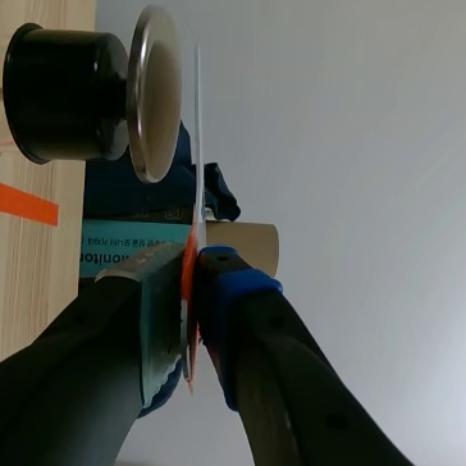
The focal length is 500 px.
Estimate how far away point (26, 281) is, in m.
0.393
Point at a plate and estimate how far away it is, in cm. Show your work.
Position in the image: (154, 92)
Edge pixels: (154, 5), (154, 182)
Apparent size = 182 - 5 = 177 px
Real size ~ 4.7 cm
Distance from the camera = focal length * real size / apparent size = 500 * 4.7 / 177 = 13.3 cm
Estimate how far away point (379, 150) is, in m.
1.004
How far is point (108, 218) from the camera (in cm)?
57.9
